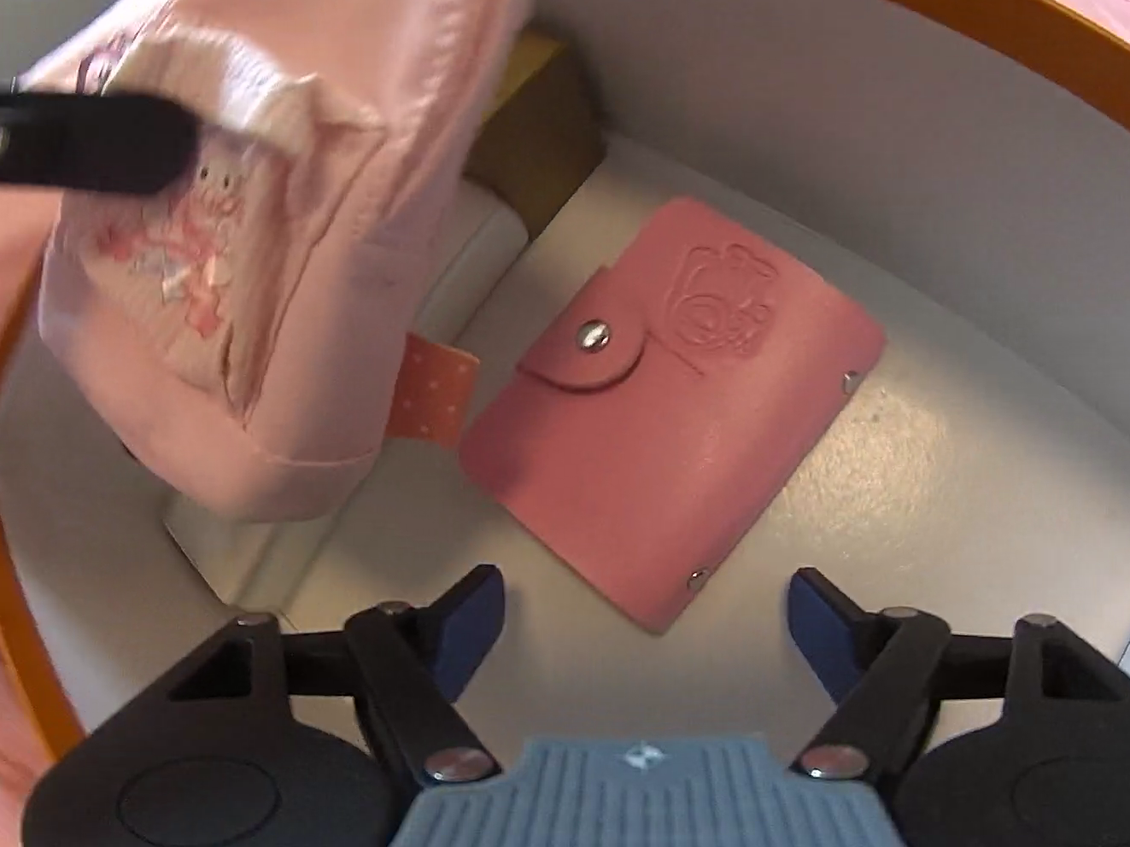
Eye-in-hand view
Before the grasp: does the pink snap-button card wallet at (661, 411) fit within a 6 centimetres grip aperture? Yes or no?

No

